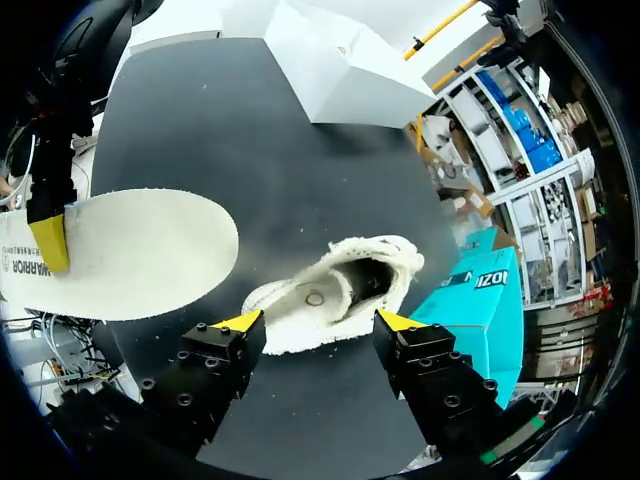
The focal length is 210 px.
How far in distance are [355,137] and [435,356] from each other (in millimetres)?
404

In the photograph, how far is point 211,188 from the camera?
23.9 cm

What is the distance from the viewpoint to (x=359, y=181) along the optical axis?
355 mm

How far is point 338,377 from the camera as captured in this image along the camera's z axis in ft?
0.816

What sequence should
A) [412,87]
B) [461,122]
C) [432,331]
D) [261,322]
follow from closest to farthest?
[432,331] < [261,322] < [412,87] < [461,122]

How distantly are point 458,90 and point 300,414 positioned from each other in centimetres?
249.2

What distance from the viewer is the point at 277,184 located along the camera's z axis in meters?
0.283

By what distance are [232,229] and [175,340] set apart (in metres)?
0.163

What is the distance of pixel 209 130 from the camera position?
254 mm

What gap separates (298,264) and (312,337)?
9.9cm

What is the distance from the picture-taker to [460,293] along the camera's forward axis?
0.996 ft

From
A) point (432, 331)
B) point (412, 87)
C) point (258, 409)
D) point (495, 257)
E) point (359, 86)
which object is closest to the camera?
point (432, 331)

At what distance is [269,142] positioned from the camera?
11.61 inches

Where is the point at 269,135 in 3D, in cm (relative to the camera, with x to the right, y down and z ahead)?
(-8.1, -16.0, 29.8)

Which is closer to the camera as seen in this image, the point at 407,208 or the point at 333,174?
the point at 333,174

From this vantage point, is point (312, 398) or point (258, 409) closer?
point (258, 409)

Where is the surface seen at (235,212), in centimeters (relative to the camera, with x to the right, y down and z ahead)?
(-10.7, -3.1, 24.7)

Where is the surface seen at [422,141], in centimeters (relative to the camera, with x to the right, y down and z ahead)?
(111.6, -106.3, 197.1)

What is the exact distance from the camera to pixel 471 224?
159.5 cm

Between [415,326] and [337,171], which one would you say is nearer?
[415,326]

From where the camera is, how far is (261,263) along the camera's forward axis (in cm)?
24.7

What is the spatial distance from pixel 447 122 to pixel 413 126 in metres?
0.440

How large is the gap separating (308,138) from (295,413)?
1.380 feet
